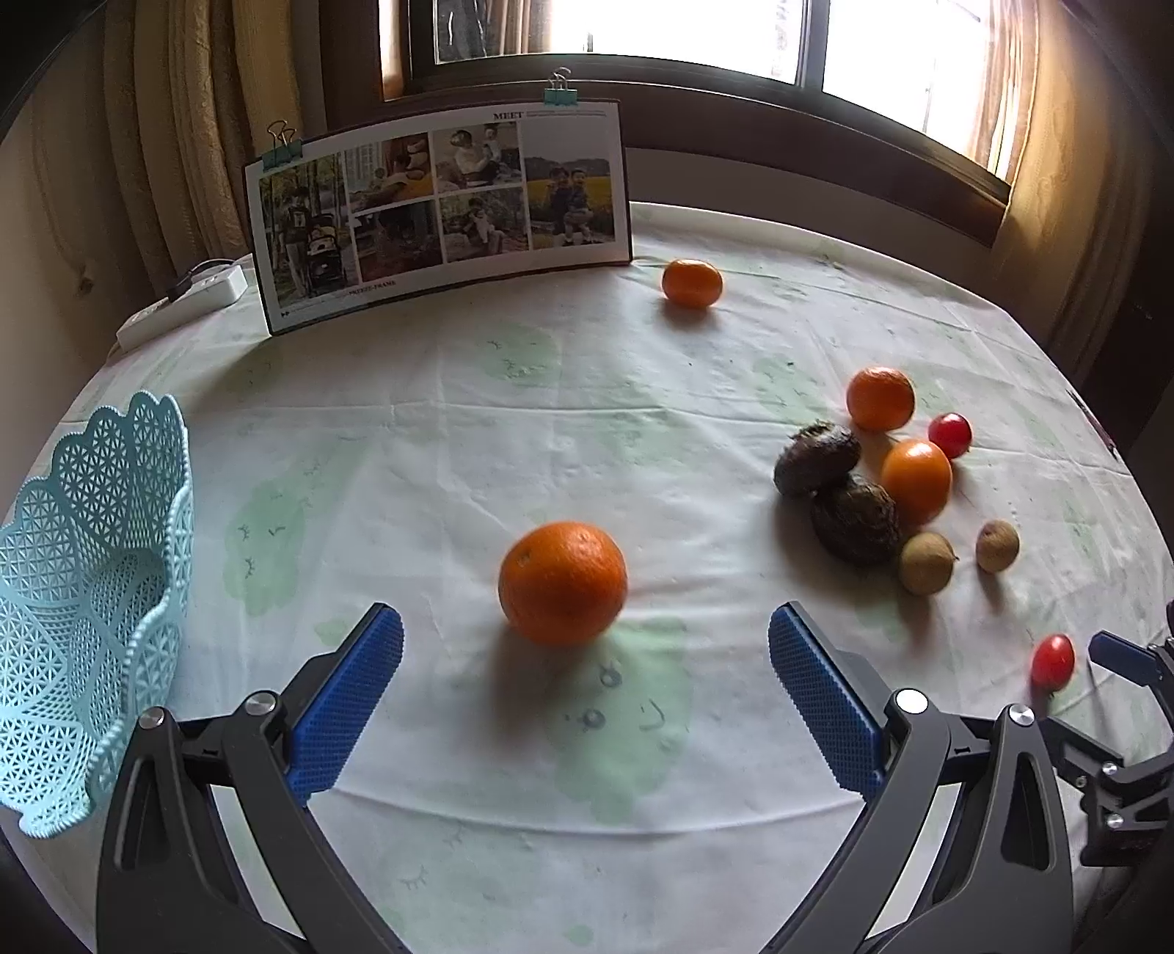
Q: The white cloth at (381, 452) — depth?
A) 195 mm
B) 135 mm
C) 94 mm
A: A)
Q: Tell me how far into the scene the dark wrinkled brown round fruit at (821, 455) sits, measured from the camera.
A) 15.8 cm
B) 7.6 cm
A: A)
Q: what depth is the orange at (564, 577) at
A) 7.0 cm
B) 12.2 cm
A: B)
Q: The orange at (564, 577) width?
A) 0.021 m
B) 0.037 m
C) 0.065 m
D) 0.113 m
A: B)
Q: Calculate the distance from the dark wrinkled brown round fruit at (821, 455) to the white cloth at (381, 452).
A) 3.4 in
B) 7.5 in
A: B)
